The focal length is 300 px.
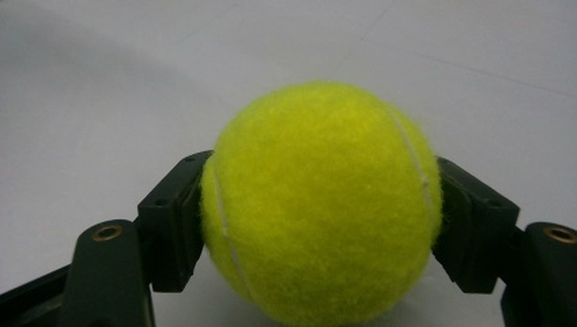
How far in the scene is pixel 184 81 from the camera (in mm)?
191

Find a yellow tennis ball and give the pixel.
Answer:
(320, 205)

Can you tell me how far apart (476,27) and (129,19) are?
277 mm

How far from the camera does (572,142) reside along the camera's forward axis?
0.155 metres

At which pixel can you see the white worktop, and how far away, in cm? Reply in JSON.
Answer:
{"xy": [102, 82], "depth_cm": 19.2}

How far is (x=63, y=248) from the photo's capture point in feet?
0.403

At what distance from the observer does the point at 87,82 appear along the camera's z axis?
0.192m

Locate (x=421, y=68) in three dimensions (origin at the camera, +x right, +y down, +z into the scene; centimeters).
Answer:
(8.8, -6.3, 19.5)

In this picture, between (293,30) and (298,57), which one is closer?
(298,57)

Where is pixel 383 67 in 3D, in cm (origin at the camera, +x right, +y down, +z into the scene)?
(6.3, -6.4, 19.7)

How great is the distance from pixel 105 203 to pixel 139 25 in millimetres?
169

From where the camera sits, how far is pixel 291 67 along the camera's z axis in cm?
19.8

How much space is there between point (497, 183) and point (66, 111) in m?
0.238

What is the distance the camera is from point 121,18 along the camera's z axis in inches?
9.61

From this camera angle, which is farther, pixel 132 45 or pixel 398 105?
pixel 132 45

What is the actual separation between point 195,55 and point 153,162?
0.096 meters

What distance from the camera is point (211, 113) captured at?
17.2 centimetres

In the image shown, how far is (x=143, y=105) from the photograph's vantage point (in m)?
0.177
